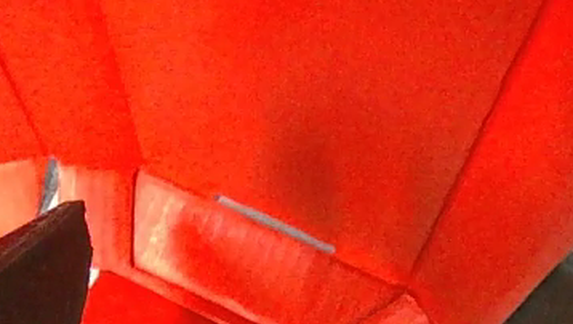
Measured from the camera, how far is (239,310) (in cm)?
16.3

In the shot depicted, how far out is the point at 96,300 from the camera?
179 mm

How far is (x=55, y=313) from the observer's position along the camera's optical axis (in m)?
0.13

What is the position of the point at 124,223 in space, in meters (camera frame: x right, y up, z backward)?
(-0.040, -0.015, -0.171)

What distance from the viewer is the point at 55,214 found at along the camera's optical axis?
0.14m

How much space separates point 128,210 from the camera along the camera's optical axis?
170mm

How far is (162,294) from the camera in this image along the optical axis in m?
0.18

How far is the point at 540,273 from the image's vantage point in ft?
0.36

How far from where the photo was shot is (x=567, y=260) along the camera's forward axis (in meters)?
0.11

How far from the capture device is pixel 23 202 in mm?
176
